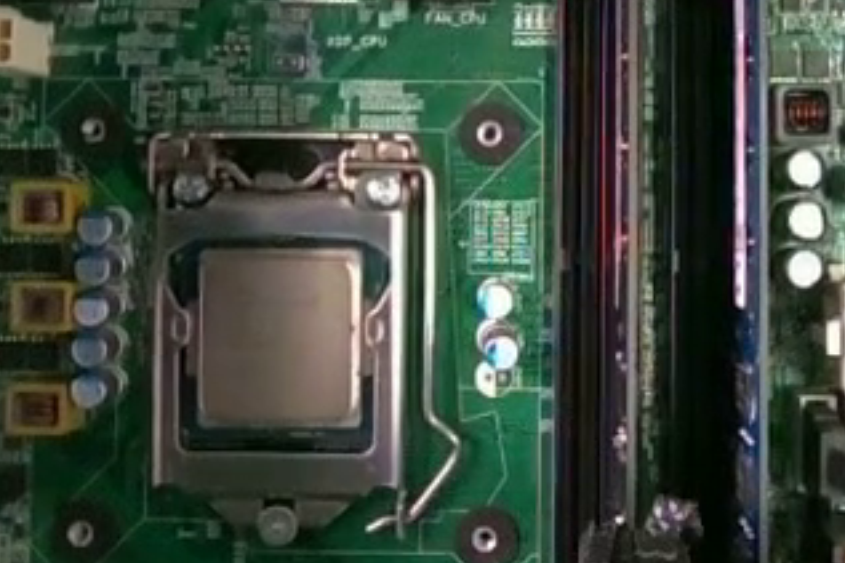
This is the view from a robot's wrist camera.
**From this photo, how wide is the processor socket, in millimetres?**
31 mm

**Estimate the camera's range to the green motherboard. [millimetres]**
202 mm

